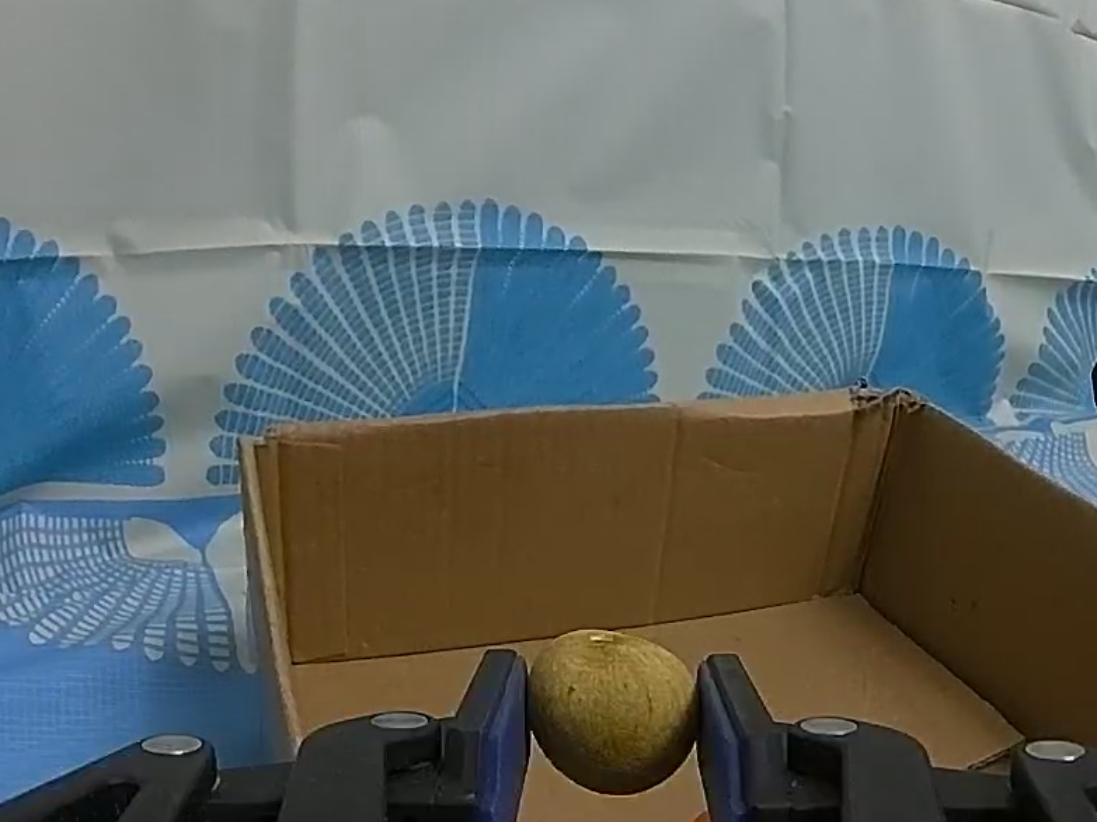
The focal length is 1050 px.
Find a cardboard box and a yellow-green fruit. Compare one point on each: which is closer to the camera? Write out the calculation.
Cardboard box: at (884, 567), depth ≈ 46.9 cm
Yellow-green fruit: at (612, 700), depth ≈ 14.2 cm
Compare the depths: 14.2 < 46.9
Closer to the camera: yellow-green fruit
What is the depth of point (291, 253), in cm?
53.0
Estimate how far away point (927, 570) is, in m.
0.441
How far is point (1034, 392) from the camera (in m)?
0.805
